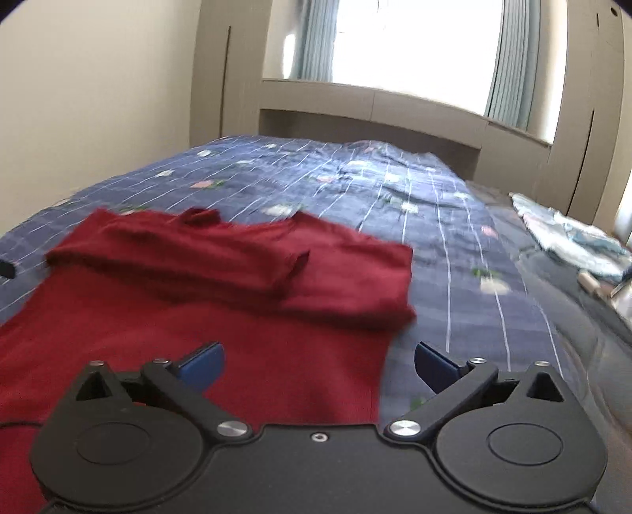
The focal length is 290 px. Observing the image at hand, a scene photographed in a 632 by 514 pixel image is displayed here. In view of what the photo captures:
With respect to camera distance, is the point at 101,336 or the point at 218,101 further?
the point at 218,101

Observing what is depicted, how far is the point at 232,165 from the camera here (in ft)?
2.425

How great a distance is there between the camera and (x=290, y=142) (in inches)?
45.34

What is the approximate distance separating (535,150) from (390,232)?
1635 mm

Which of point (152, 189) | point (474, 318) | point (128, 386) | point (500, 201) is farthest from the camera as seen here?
point (500, 201)

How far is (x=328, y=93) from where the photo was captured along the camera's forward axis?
4.984 feet

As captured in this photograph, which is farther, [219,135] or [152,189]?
[219,135]

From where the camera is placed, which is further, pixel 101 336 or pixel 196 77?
pixel 196 77

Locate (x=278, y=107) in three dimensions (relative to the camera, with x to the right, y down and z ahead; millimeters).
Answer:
(-263, -1027, 1625)

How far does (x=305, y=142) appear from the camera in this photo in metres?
1.193

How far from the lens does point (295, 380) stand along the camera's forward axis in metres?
0.197

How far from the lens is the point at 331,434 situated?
5.6 cm

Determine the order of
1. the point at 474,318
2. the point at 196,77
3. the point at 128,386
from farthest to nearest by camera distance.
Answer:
the point at 196,77 > the point at 474,318 > the point at 128,386

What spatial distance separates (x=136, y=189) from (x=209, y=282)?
44.6 centimetres

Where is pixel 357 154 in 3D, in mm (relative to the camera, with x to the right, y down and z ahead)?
(140, -446, 1044)

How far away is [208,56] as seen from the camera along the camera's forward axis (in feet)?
4.869

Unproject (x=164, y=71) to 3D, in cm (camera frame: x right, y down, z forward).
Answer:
(-97.0, -125.1, 132.5)

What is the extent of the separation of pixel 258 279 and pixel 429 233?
319 mm

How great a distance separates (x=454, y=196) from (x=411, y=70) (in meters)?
1.686

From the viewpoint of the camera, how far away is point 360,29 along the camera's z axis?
167.3 centimetres

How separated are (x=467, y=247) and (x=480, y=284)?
114 mm

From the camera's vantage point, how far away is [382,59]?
5.709ft

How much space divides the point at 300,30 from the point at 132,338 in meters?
2.339
